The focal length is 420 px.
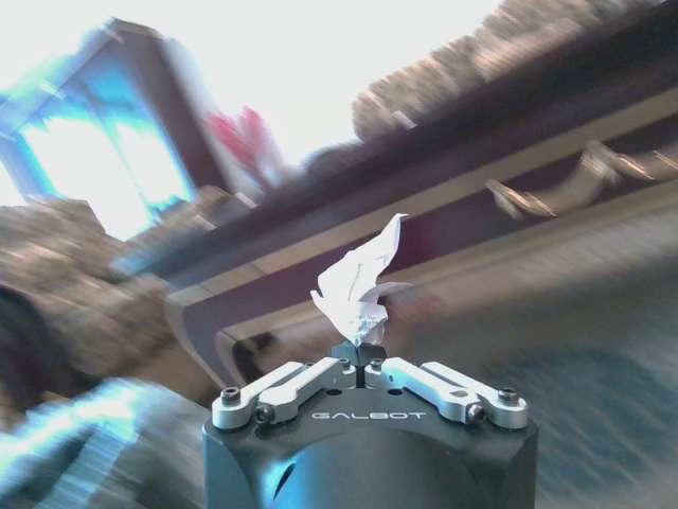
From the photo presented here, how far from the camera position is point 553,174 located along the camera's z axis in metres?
0.47

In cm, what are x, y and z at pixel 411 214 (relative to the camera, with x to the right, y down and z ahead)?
(9.7, -5.6, 53.6)

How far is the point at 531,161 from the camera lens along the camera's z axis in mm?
472

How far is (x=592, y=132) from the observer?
444mm

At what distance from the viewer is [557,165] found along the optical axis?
46.7 centimetres

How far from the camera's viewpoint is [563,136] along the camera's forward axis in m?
0.45

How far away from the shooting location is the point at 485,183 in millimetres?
494

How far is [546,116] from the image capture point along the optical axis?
44.7 centimetres

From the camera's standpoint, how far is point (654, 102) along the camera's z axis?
42.0 centimetres

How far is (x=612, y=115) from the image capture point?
433 mm
